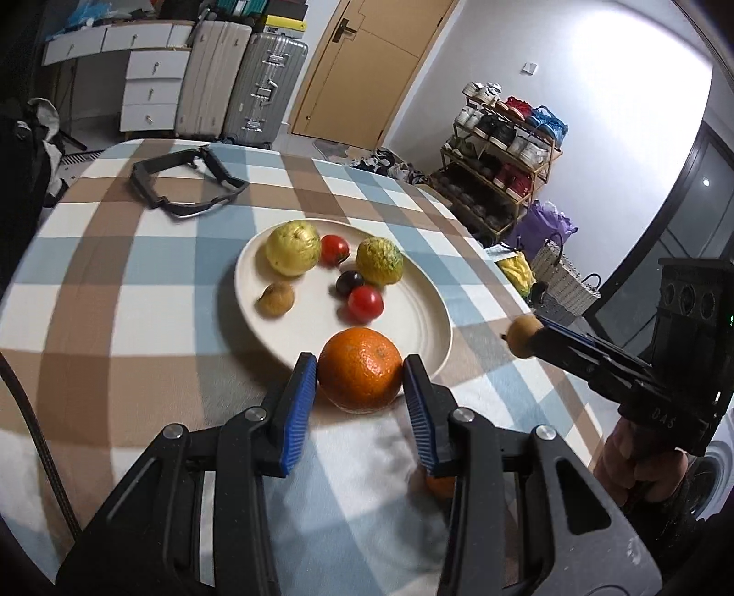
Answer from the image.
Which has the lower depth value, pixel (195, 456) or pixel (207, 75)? pixel (195, 456)
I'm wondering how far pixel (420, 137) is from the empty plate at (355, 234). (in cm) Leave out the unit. Not in the image
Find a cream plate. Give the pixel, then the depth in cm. (431, 317), 31.4 cm
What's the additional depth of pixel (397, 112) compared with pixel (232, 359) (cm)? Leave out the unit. 245.2
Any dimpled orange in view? Yes
